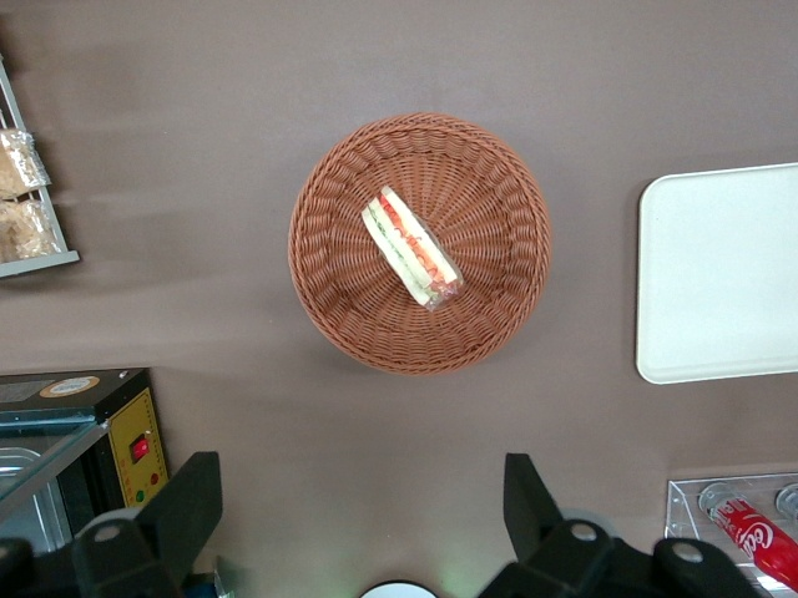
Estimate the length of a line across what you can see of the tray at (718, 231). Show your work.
True size ≈ 26.4 cm
Opposite edges: (717, 171), (717, 378)
Size in pixels = 378 − 171 = 207 px
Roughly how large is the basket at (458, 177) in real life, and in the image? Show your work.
True size ≈ 29.0 cm
Opposite edges: (327, 336), (512, 152)
Size in pixels = √((512 − 327)² + (336 − 152)²) = 261 px
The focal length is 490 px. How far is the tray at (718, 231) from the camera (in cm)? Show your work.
Distance = focal length × true size / size in pixels = 490 × 26.4 / 207 = 62.5 cm
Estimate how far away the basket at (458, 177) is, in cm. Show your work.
Distance = focal length × true size / size in pixels = 490 × 29.0 / 261 = 54.4 cm
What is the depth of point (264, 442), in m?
0.66
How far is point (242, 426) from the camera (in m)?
0.65
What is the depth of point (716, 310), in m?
0.61
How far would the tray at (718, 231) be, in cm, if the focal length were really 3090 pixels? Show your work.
Distance = focal length × true size / size in pixels = 3090 × 26.4 / 207 = 394.1 cm
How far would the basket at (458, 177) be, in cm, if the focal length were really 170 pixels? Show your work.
Distance = focal length × true size / size in pixels = 170 × 29.0 / 261 = 18.9 cm
